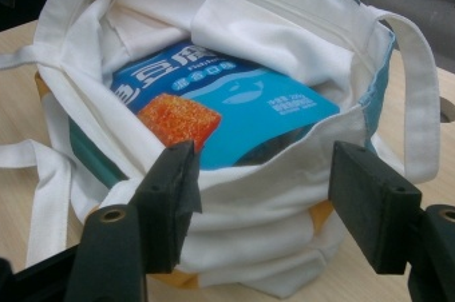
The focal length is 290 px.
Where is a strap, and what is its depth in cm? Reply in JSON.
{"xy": [420, 72], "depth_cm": 21.6}
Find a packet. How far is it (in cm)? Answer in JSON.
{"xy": [269, 107], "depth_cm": 20.6}
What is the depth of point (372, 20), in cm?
21.1
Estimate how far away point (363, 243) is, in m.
0.081
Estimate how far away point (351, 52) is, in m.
0.228
